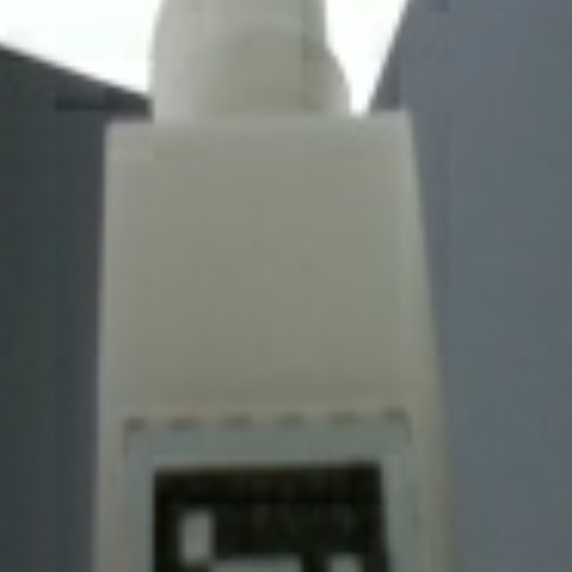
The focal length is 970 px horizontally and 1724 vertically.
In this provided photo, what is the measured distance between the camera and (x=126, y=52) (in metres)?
0.15

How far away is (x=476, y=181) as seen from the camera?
8.58 inches

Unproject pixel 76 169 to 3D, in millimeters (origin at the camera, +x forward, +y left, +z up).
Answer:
(202, 44, 14)

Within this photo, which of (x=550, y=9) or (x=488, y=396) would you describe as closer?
(x=550, y=9)

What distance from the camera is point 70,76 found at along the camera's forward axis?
0.627 feet

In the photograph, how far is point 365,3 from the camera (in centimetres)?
15.5

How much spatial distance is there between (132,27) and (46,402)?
0.321 feet

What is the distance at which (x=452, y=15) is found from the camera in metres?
0.20

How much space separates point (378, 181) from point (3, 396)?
166mm

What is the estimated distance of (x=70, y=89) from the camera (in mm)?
193

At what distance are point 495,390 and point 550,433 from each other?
21 mm

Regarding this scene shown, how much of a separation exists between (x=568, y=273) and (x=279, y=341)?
169 millimetres

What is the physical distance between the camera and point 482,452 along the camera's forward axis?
0.26 m

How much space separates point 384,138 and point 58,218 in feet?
0.45

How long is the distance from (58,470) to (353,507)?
0.594 feet

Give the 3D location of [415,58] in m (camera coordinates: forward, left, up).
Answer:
(0.201, -0.026, 0.026)

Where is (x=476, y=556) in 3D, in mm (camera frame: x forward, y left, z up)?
(283, -54, -43)

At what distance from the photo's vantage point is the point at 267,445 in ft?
0.25

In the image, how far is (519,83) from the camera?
206 millimetres
